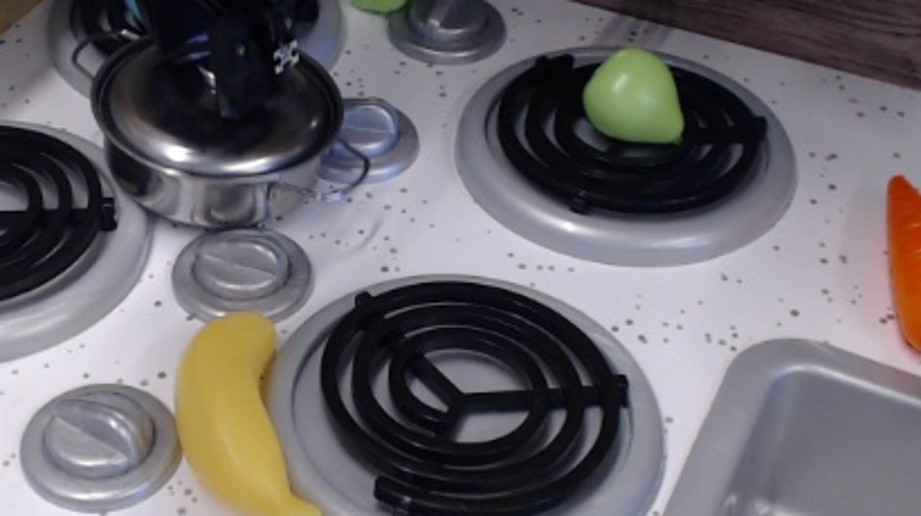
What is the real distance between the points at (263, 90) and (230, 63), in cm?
3.5
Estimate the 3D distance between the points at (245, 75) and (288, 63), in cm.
1.8
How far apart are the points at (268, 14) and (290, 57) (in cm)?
2.4
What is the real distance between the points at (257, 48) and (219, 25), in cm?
1.5
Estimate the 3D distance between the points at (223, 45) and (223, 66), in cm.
1.2
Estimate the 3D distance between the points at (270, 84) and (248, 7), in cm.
5.6
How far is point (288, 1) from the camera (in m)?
0.46
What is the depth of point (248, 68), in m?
0.48
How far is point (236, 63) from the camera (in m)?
0.48
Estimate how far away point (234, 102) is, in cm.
49.8
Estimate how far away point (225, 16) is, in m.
0.48
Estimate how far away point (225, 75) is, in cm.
48.8
